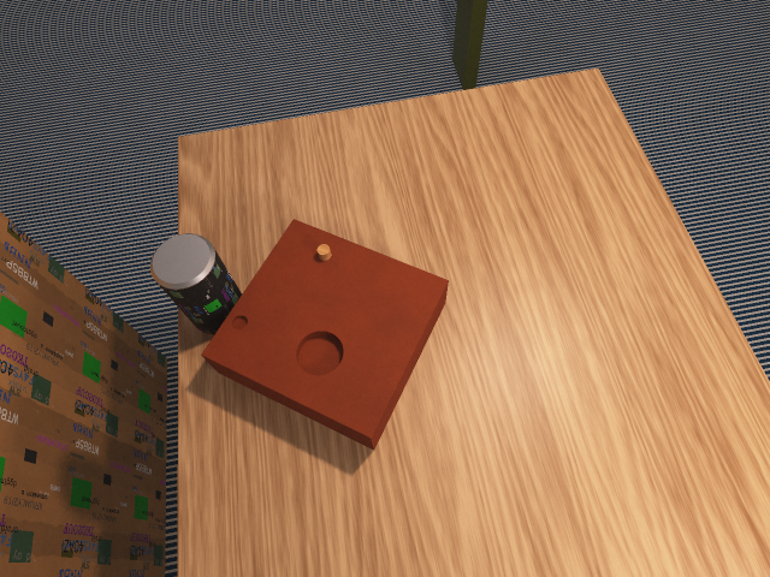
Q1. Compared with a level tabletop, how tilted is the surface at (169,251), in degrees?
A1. 0 degrees

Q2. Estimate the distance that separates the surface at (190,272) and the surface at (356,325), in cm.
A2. 17.6 cm

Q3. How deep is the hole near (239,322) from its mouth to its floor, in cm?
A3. 0.5 cm

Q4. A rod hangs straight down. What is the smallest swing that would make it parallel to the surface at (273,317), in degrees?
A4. 90 degrees

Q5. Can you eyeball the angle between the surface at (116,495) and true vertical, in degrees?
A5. 0 degrees

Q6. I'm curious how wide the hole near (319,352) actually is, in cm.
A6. 4.9 cm

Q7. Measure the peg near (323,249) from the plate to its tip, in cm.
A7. 1.2 cm

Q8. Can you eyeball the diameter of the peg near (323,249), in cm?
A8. 1.4 cm

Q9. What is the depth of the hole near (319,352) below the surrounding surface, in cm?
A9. 1.2 cm

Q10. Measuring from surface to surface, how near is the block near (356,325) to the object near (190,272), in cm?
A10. 1.1 cm

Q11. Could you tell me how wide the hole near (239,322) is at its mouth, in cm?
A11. 1.7 cm

